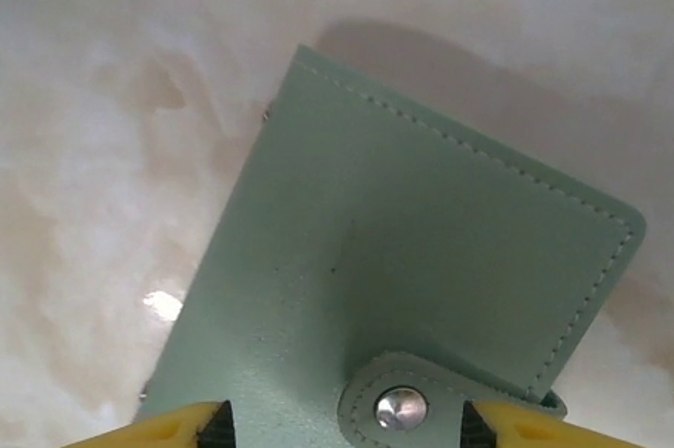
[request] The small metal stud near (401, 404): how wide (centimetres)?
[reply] roughly 1.0 cm
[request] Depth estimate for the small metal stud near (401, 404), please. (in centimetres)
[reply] roughly 11.1 cm
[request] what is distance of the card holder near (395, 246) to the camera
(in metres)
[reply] roughly 0.111 m
